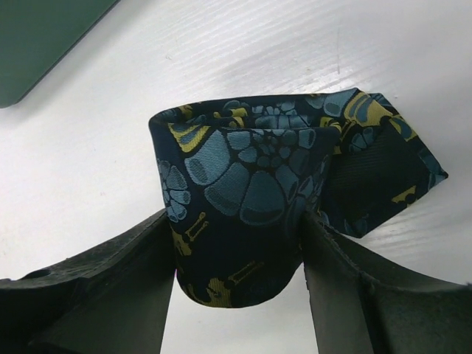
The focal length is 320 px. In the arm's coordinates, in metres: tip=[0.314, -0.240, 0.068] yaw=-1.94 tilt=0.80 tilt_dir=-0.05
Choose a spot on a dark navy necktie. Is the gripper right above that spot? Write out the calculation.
Dark navy necktie: pixel (265, 158)
Going straight down, the gripper lands at: (239, 216)
Error right in the image ≈ 0.023 m
Error up in the image ≈ 0.030 m
Image right, in the arm's axes = (cos(yaw), sin(yaw)) = (cos(-1.94), sin(-1.94)) = (-0.361, -0.933)
Image up, in the arm's axes = (-sin(yaw), cos(yaw)) = (0.933, -0.361)
Move = error right * image right + error up * image up = 0.023 * (-0.361, -0.933) + 0.030 * (0.933, -0.361) = (0.020, -0.032) m
New position = tip + move = (0.314, -0.240) + (0.020, -0.032) = (0.334, -0.272) m
Distance to move = sqrt(0.020^2 + (-0.032)^2) = 0.038 m
Lined up (within 0.02 m)? 0.038 >= 0.02, so no
